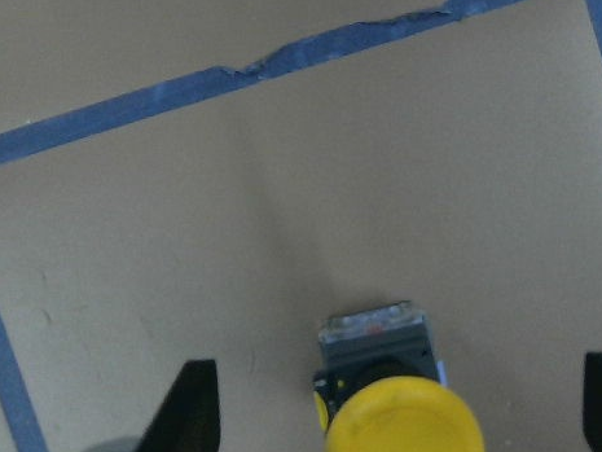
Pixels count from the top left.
<question>What depth would a depth sensor at the camera report for the yellow cap located at (403, 420)?
a. 0.16 meters
b. 0.34 meters
c. 0.08 meters</question>
<answer>a.</answer>
